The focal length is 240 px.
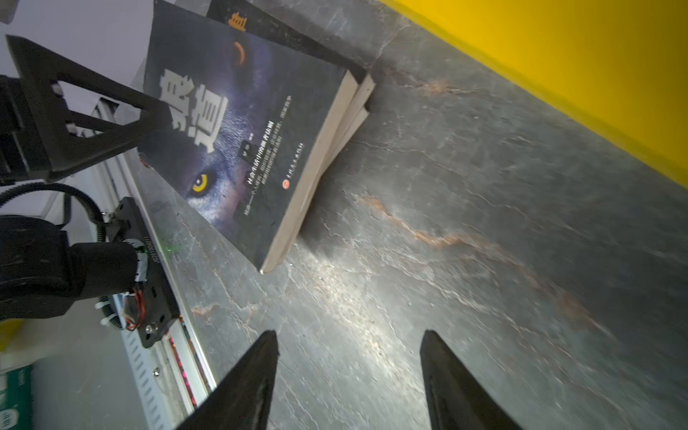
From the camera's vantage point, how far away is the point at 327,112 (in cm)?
16.1

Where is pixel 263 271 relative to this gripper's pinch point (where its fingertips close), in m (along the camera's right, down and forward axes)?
(-0.061, -0.006, 0.086)

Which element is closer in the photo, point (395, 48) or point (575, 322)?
point (575, 322)

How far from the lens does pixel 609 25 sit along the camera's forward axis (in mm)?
143

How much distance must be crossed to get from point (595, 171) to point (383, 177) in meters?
0.134

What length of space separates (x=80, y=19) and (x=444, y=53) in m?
0.529

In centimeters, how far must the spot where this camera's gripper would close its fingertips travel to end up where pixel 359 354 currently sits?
12.2

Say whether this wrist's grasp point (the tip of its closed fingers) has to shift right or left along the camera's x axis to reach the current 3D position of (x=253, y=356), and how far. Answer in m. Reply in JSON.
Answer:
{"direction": "left", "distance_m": 0.029}

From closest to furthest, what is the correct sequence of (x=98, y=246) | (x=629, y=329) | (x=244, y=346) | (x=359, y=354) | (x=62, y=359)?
(x=629, y=329) < (x=359, y=354) < (x=244, y=346) < (x=98, y=246) < (x=62, y=359)

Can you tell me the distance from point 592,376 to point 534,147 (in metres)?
0.133

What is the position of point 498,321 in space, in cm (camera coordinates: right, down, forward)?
(10.1, 7.2, 16.2)

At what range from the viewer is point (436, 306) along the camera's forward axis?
178mm

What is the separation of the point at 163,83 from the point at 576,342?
1.247ft

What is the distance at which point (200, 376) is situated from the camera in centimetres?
27.7

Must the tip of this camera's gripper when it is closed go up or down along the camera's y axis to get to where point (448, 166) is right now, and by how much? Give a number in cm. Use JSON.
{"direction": "up", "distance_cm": 8.0}

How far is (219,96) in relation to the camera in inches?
8.20

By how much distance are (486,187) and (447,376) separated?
0.136 m

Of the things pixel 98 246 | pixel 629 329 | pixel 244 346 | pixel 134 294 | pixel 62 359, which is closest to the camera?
pixel 629 329

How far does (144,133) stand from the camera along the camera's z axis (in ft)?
0.626

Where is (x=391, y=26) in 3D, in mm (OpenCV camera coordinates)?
(39, -151, 215)

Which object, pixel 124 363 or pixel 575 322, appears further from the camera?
pixel 124 363

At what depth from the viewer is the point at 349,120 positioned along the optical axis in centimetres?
20.2

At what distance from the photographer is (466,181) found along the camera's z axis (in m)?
0.178

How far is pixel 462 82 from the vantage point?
0.609 ft

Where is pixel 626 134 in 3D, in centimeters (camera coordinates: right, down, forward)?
(15.9, -3.9, 13.7)

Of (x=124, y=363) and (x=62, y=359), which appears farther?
(x=62, y=359)

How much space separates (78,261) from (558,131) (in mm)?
456
